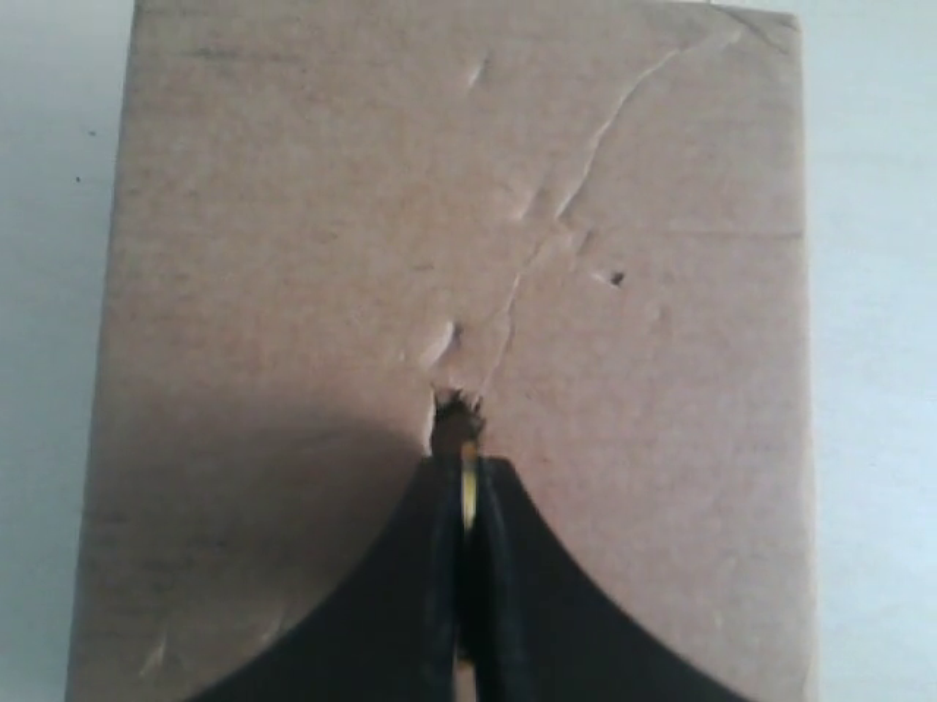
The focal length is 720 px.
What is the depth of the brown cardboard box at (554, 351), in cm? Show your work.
Physical size ≈ 13.0 cm
Endpoints: (101, 351), (804, 351)
Size in the image = 804 - 101 = 703 px
Distance = focal length * physical size / size in the image = 720 * 13.0 / 703 = 13.3 cm
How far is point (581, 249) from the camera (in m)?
0.14
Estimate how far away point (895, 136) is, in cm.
25.6
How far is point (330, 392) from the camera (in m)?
0.13
